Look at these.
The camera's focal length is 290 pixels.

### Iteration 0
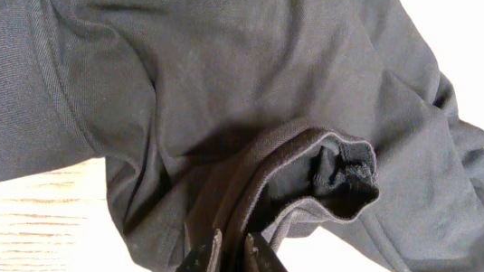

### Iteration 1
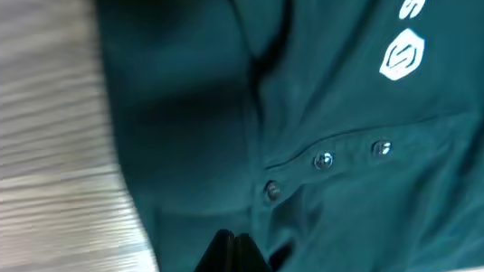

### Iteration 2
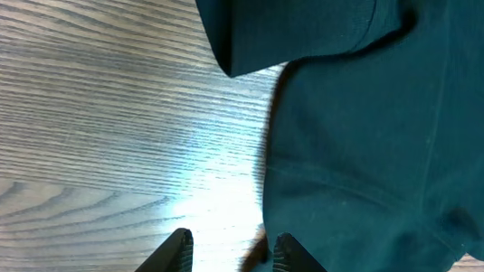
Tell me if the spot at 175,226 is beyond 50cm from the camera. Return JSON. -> {"answer": false}
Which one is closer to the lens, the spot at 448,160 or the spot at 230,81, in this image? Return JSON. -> {"answer": "spot at 230,81"}
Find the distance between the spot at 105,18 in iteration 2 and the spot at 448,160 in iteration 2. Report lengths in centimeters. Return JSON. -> {"answer_cm": 23.1}
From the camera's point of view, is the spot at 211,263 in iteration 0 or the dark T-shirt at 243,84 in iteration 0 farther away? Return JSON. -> {"answer": "dark T-shirt at 243,84 in iteration 0"}
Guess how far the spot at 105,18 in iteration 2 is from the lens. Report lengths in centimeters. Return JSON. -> {"answer_cm": 14.6}
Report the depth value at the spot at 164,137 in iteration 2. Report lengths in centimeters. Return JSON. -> {"answer_cm": 17.7}
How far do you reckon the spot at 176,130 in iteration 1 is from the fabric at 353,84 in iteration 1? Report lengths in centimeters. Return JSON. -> {"answer_cm": 9.7}
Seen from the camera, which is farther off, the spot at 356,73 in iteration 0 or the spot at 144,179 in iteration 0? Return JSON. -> {"answer": "spot at 356,73 in iteration 0"}
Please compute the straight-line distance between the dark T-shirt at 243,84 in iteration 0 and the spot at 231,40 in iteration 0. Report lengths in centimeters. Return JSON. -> {"answer_cm": 3.0}
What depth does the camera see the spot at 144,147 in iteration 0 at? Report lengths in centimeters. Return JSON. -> {"answer_cm": 18.2}
